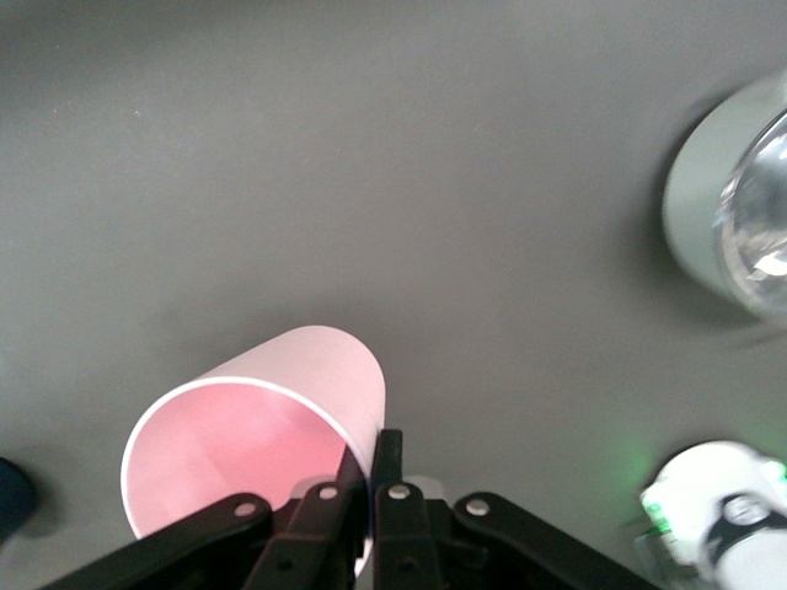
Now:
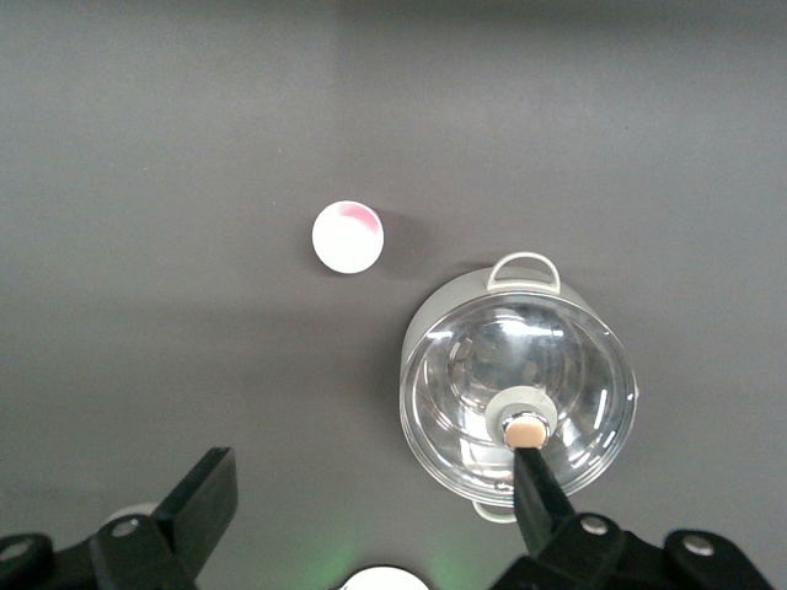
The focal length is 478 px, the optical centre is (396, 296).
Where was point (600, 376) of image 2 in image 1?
out of view
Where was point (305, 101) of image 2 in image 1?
out of view
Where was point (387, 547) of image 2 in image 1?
[688, 428]
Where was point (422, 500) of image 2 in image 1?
[714, 369]
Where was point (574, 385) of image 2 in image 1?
out of view
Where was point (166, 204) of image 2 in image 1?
[368, 173]
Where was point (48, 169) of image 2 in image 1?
[245, 188]
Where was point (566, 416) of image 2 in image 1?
out of view
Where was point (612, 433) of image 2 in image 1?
out of view
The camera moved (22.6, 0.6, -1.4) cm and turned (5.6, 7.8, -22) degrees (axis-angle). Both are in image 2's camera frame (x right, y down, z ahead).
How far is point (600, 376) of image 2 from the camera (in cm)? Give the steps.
Same point in image 1: out of view, so can't triangulate
Depth by eye: about 51.3 cm
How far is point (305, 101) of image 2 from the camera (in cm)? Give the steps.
Same point in image 1: out of view, so can't triangulate
Depth by eye: about 55.5 cm
